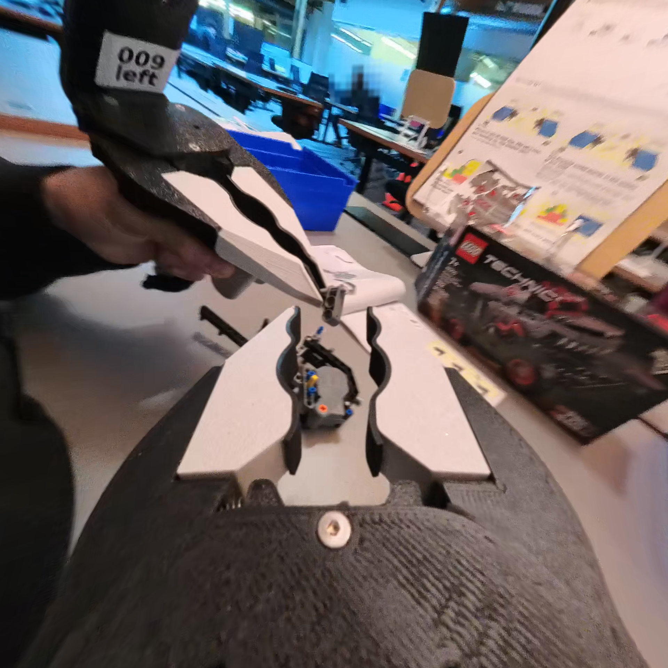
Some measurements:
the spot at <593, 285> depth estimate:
12 inches.
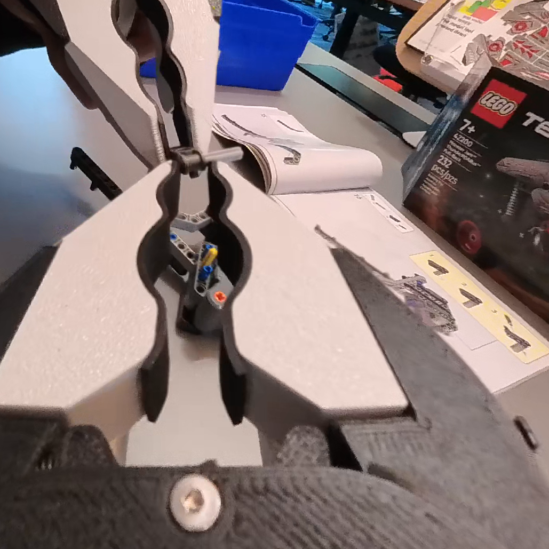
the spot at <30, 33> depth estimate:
9 inches.
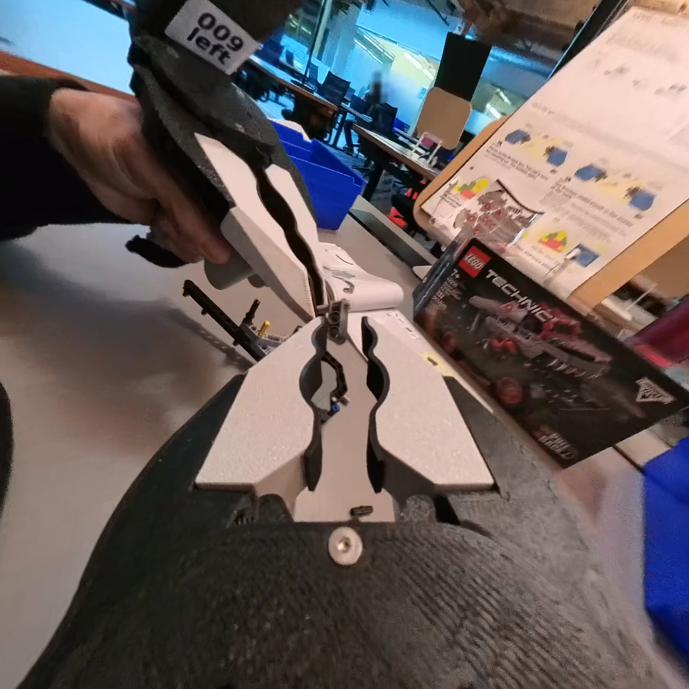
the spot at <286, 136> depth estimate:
23 inches.
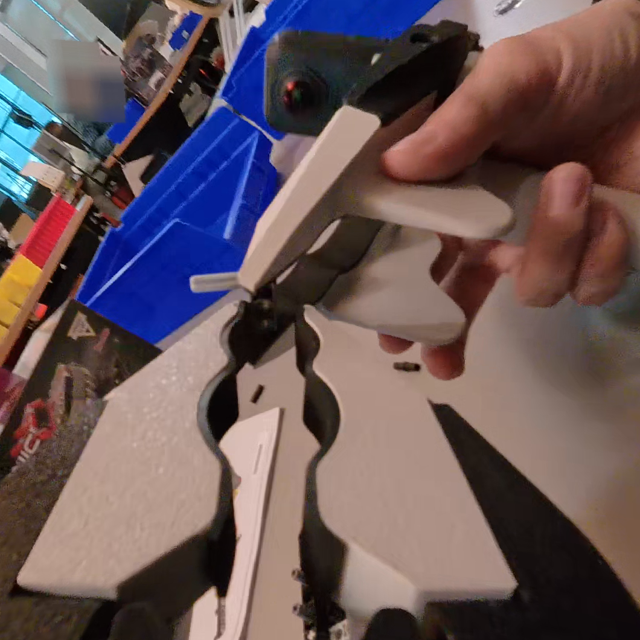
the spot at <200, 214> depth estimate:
27 inches.
